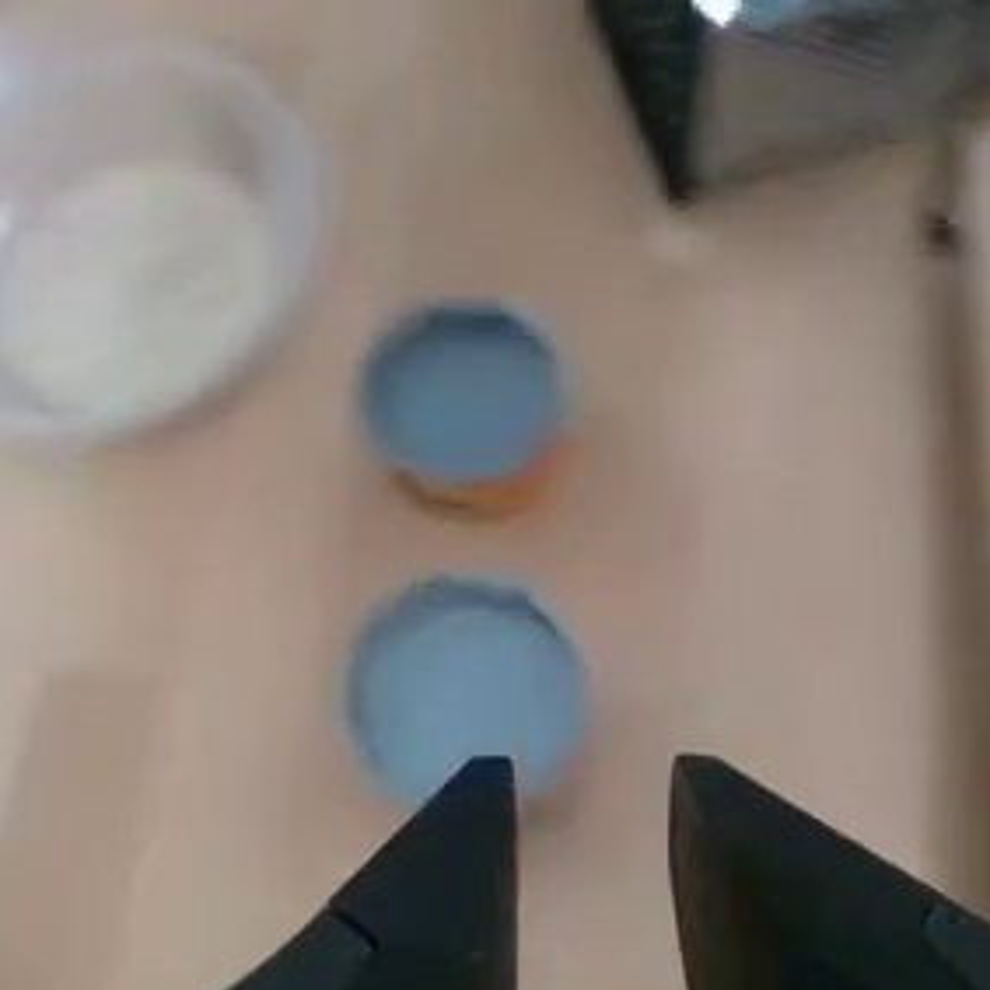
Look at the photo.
Find the true width of the can at x=467, y=400. Roughly is fine. Tell me briefly.

It's about 64mm across.

depth from camera for the can at x=467, y=400
Roughly is fine. Tell me briefly.

Maybe 358mm.

